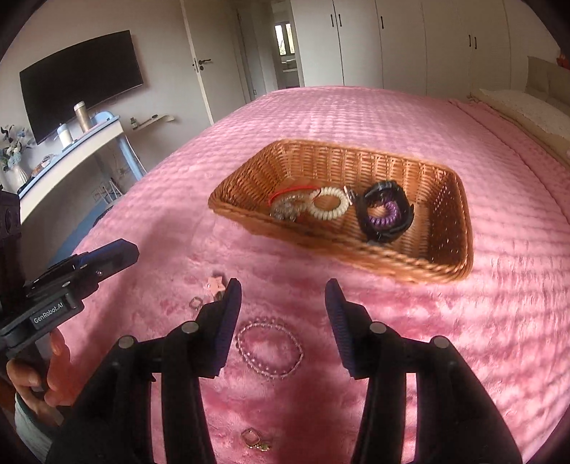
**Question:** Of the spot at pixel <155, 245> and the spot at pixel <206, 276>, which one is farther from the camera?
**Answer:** The spot at pixel <155, 245> sits farther back.

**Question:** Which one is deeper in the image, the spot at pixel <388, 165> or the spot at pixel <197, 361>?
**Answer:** The spot at pixel <388, 165> is farther.

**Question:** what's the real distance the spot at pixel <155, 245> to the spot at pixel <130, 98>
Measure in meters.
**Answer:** Best guess: 1.694 m.

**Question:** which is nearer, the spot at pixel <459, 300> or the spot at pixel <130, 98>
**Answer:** The spot at pixel <459, 300> is nearer the lens.

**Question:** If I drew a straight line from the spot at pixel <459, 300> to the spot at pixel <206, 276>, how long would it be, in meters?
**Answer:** Best guess: 0.283 m.

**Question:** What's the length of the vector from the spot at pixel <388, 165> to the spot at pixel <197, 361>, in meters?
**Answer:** About 0.310 m apart.

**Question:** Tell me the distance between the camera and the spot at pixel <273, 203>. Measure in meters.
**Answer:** Somewhere near 0.298 m.

